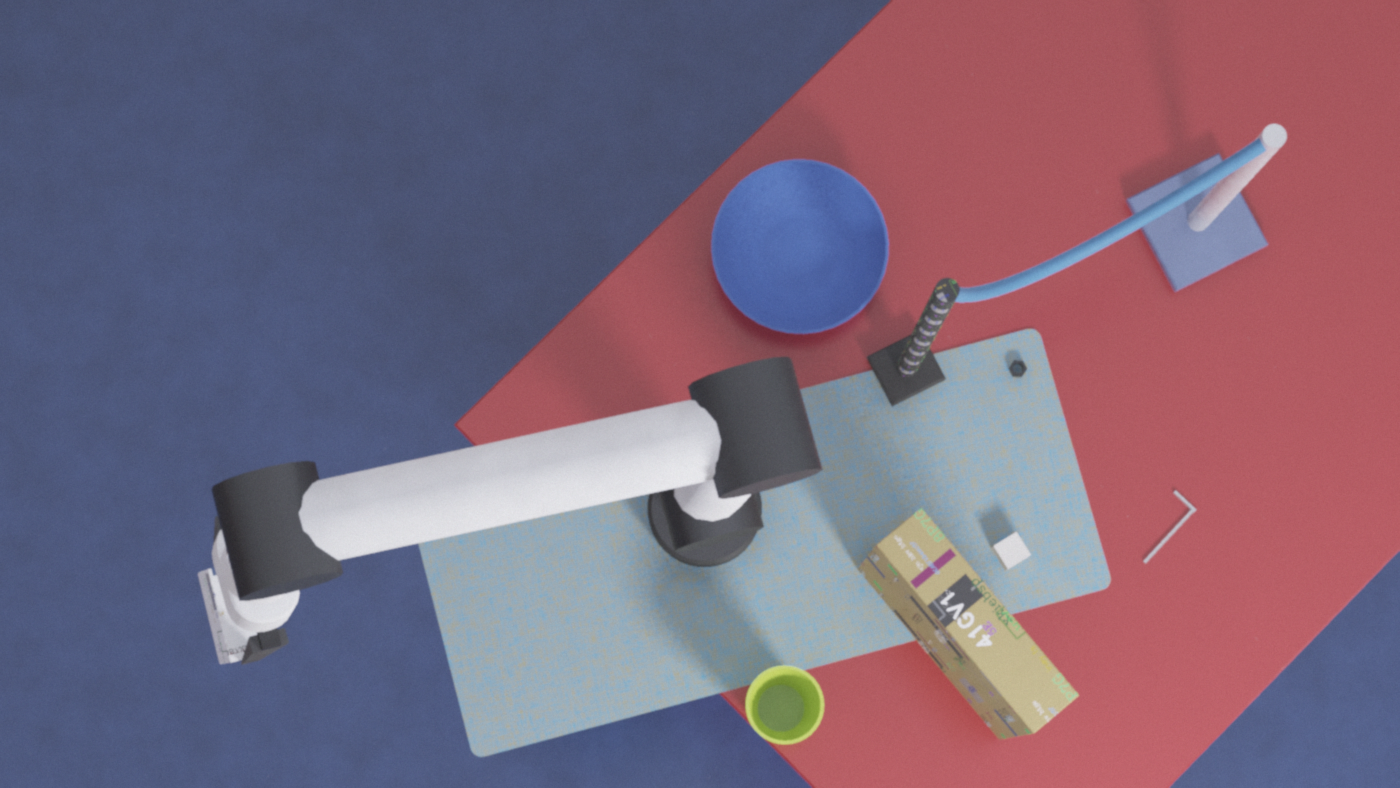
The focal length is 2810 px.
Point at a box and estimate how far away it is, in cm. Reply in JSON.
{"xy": [965, 629], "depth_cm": 252.7}
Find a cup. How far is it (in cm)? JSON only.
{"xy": [784, 704], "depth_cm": 278.9}
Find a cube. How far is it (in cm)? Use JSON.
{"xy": [1010, 551], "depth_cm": 278.7}
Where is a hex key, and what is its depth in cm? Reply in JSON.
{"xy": [1174, 528], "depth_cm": 281.6}
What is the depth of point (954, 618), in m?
2.529
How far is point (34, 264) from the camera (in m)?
3.676
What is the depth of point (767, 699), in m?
2.789
